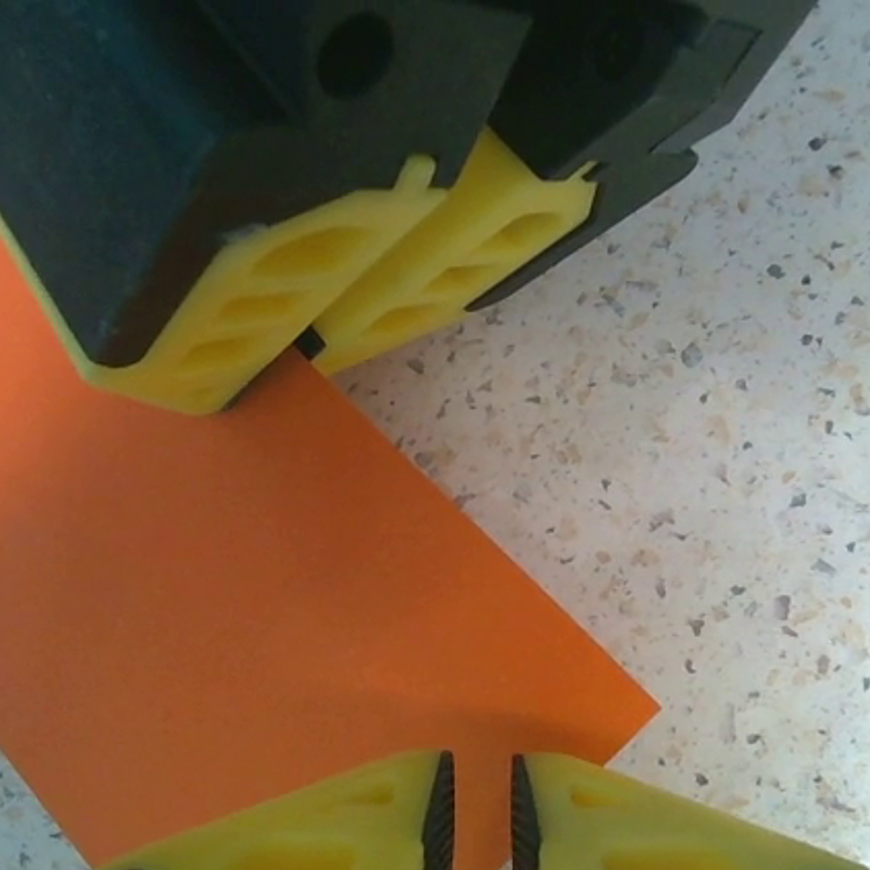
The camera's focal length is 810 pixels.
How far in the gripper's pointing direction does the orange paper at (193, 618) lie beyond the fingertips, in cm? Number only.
3.6
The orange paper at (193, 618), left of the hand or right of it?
left
